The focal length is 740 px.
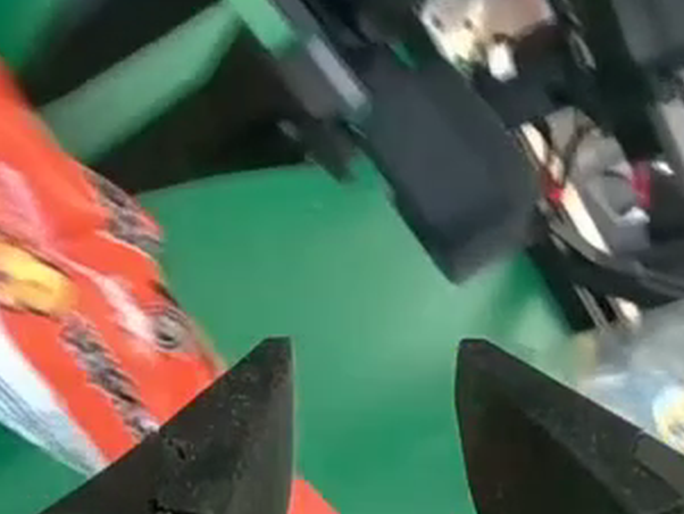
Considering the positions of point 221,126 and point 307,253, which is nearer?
point 221,126

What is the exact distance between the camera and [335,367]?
301 mm

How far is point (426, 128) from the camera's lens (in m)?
0.152

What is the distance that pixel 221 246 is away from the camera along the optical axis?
0.263m

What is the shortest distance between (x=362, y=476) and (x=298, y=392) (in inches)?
1.89

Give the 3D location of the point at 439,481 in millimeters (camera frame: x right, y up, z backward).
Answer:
(45, -103, -344)

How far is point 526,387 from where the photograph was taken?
88 mm

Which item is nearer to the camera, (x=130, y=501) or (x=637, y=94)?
(x=130, y=501)

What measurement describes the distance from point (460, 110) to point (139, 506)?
114 millimetres

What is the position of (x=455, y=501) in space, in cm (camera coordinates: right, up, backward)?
(5.3, -11.5, -35.0)

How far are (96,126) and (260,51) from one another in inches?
3.37

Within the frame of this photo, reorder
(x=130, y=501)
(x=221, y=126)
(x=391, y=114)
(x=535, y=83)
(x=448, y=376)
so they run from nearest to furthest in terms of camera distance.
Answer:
(x=130, y=501) < (x=391, y=114) < (x=221, y=126) < (x=448, y=376) < (x=535, y=83)

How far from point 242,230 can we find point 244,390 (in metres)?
0.192

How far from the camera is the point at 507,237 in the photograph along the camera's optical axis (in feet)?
0.488

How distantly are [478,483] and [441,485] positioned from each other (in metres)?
0.261

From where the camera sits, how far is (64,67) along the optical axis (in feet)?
0.665

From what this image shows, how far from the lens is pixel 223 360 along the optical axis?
24.9cm

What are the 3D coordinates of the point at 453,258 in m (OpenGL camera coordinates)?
(0.022, 0.000, -0.147)

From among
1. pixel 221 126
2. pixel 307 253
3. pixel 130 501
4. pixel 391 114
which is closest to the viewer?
pixel 130 501

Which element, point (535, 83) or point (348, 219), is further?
point (535, 83)

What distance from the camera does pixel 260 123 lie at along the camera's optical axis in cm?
18.5

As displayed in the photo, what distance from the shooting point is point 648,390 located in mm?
350

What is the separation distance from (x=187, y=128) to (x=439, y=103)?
0.069 metres
